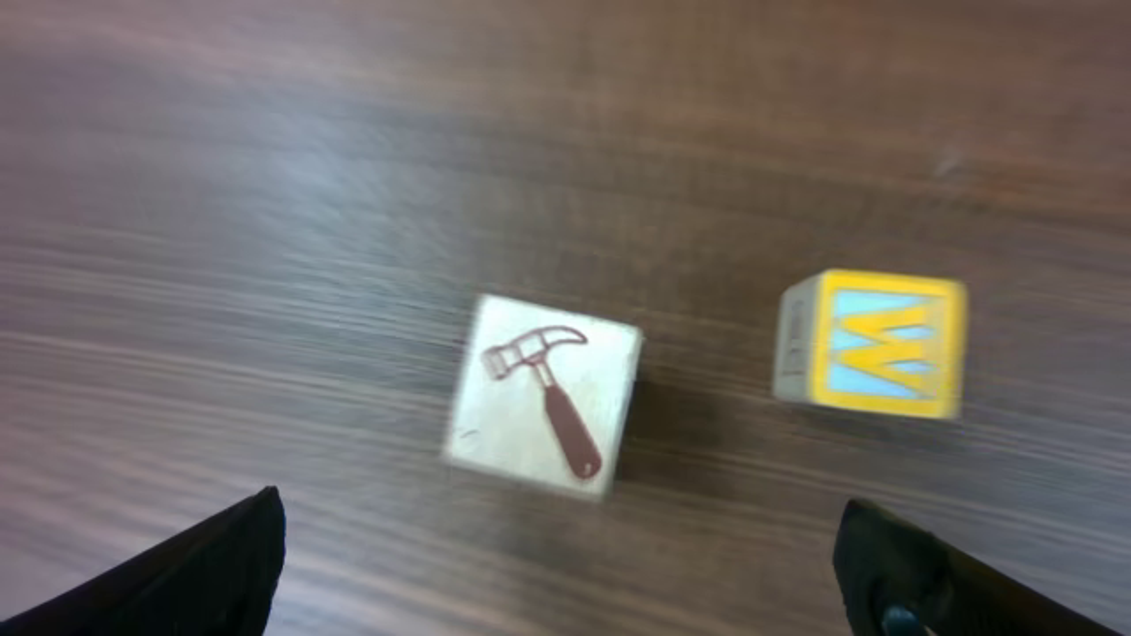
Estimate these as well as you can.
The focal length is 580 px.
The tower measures 30 millimetres across.
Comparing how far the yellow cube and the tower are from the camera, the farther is the yellow cube.
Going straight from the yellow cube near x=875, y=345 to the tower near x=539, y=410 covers 78 millimetres.
